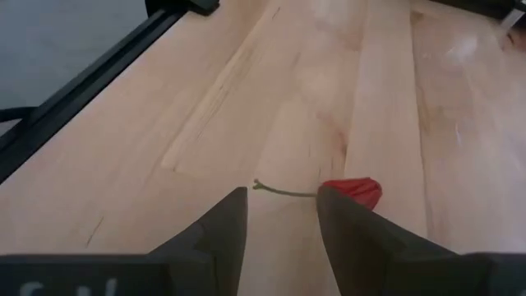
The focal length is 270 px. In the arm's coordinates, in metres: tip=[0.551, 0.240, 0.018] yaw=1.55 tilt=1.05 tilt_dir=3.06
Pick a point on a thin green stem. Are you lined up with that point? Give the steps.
Thin green stem: at (258, 186)
Going straight down, the gripper lands at: (278, 217)
Gap right in the image ~ -0.009 m
Gap up in the image ~ 0.016 m
Image right, in the arm's axes = (cos(yaw), sin(yaw)) = (cos(1.55), sin(1.55)) = (0.021, 1.000)
Image up, in the arm's axes = (-sin(yaw), cos(yaw)) = (-1.000, 0.021)
Move = gap right * image right + gap up * image up = -0.009 * (0.021, 1.000) + 0.016 * (-1.000, 0.021) = (-0.016, -0.009) m
Target = tip + move = (0.551, 0.240) + (-0.016, -0.009) = (0.535, 0.231) m
Distance to move = sqrt((-0.016)**2 + (-0.009)**2) = 0.018 m
Lined up (within 0.02 m)? 0.018 < 0.02, so yes
